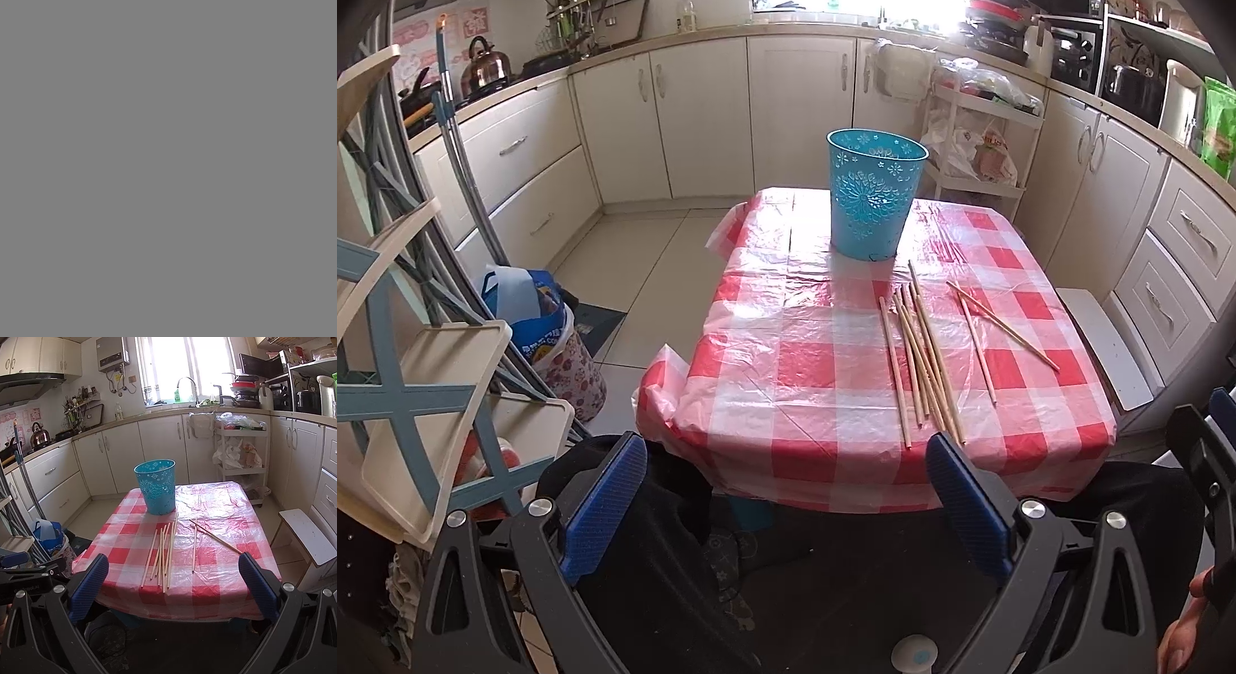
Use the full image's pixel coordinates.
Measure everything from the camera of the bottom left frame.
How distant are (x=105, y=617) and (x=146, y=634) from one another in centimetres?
22.5

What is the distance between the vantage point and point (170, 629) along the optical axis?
53.3 cm

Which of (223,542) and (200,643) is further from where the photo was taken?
(200,643)

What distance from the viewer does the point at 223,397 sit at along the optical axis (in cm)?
96.9

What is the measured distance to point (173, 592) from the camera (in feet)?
0.93

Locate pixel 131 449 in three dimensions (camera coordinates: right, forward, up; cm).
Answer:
(-33.8, 135.0, 50.3)

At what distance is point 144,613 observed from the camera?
12.88 inches

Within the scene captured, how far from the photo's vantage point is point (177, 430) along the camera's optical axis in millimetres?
1198

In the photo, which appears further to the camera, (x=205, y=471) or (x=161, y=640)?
(x=205, y=471)

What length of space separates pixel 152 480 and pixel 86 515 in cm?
130.1

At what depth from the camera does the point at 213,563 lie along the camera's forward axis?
1.097 ft

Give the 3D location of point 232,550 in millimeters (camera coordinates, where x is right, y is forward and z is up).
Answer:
(155, 355, -108)

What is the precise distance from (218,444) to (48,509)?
148.5cm

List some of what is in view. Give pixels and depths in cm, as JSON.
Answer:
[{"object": "chopsticks", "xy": [164, 552], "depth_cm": 38.8}]

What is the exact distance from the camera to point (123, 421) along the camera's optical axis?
47.79 inches

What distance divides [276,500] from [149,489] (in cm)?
113.1

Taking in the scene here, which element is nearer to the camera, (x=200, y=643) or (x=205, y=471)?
(x=200, y=643)

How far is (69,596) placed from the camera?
6.6 centimetres
